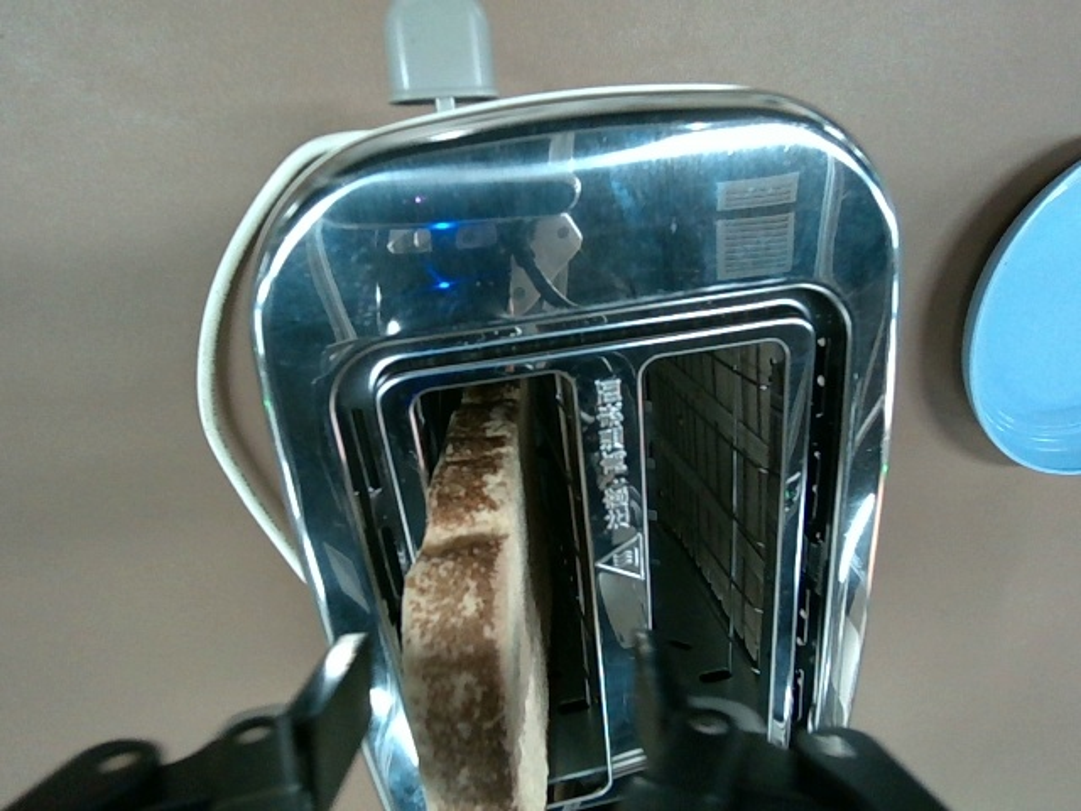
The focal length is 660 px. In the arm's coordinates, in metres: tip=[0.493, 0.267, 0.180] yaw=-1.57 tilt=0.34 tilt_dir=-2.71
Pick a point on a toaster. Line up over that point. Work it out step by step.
Toaster: pixel (666, 254)
Where the gripper would land: (505, 660)
Offset right in the image: about 0.040 m
Offset up in the image: about 0.097 m
Image right, in the arm's axes = (cos(yaw), sin(yaw)) = (cos(-1.57), sin(-1.57)) = (0.001, -1.000)
Image up, in the arm's axes = (-sin(yaw), cos(yaw)) = (1.000, 0.001)
Move = offset right * image right + offset up * image up = 0.040 * (0.001, -1.000) + 0.097 * (1.000, 0.001) = (0.097, -0.040) m
Goal = tip + move = (0.493, 0.267) + (0.097, -0.040) = (0.590, 0.227) m
Length of the move = sqrt(0.097^2 + (-0.040)^2) = 0.105 m
Lined up already (within 0.02 m)? 0.105 >= 0.02, so no
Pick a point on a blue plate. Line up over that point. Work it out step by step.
Blue plate: pixel (1022, 330)
Where the gripper would land: (505, 660)
Offset right in the image: about 0.315 m
Offset up in the image: about 0.016 m
Image right, in the arm's axes = (cos(yaw), sin(yaw)) = (cos(-1.57), sin(-1.57)) = (0.001, -1.000)
Image up, in the arm's axes = (-sin(yaw), cos(yaw)) = (1.000, 0.001)
Move = offset right * image right + offset up * image up = 0.315 * (0.001, -1.000) + 0.016 * (1.000, 0.001) = (0.016, -0.315) m
Goal = tip + move = (0.493, 0.267) + (0.016, -0.315) = (0.509, -0.048) m
Length of the move = sqrt(0.016^2 + (-0.315)^2) = 0.315 m
Lined up already (within 0.02 m)? 0.315 >= 0.02, so no
